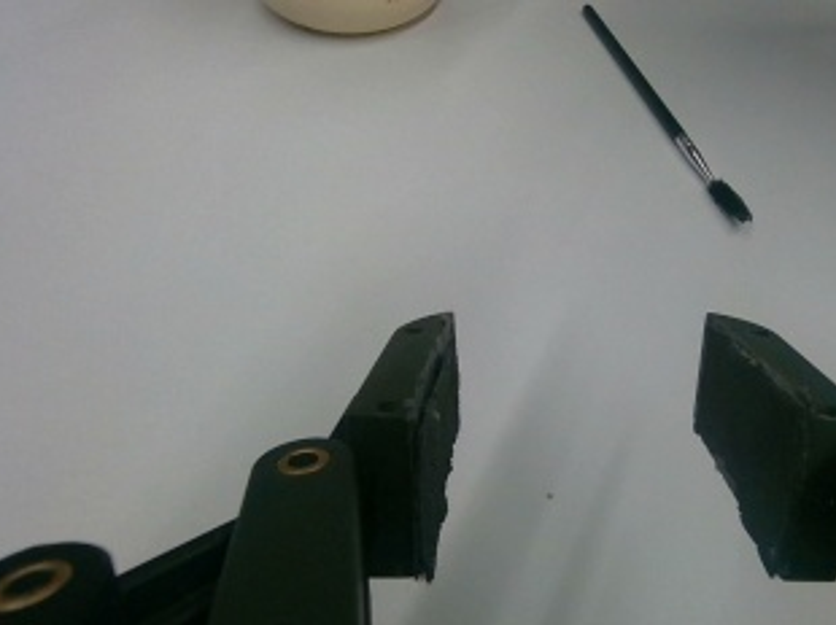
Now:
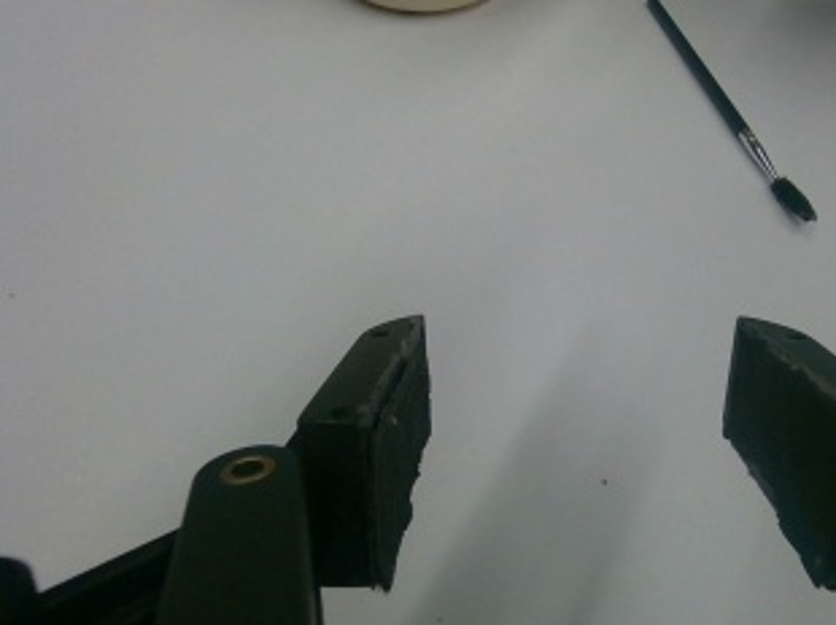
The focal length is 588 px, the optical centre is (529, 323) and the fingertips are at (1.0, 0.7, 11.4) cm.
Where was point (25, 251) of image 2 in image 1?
out of view
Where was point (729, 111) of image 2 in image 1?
[665, 116]
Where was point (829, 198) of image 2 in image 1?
[762, 199]
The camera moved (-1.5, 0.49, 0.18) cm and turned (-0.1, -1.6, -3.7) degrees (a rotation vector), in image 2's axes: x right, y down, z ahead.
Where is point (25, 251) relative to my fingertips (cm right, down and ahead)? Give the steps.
In image 1: out of view, so can't triangulate
Estimated depth ≈ 20.8 cm
Right of the camera ≈ -18.0 cm
Down from the camera ≈ -2.6 cm
From the fingertips = (right, down, depth) − fingertips = (-18.0, -2.6, 20.8) − (1.0, 0.7, 11.4) = (-19.0, -3.3, 9.4) cm
If I closed now, would that point be between the fingertips? no
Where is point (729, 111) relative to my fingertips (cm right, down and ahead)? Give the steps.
In image 1: (665, 116)
Lens distortion: small
Without the rotation = (665, 116) rotated by (0.1, 1.6, 3.7) degrees = (696, 123)
Parallax in x = 696 − 729 = -33 px
Pixels from centre = 696 − 529 = 167 px
Depth = (focal length × move right − pixels from centre × move ahead) ÷ parallax = (588 × (-1.5) − 167 × 0.18) ÷ (-33) = (-882 − 30.06) ÷ (-33) = -912.06 ÷ (-33) = 27.6 cm
Right of the camera = (x − centre x) × depth ÷ focal length = (729 − 529) × 27.6 ÷ 588 = 9.4 cm
Down from the camera = (y − centre y) × depth ÷ focal length = (111 − 323) × 27.6 ÷ 588 = -10.0 cm
From the fingertips = (right, down, depth) − fingertips = (9.4, -10.0, 27.6) − (1.0, 0.7, 11.4) = (8.4, -10.7, 16.2) cm
If I closed now, would that point be between the fingertips? no
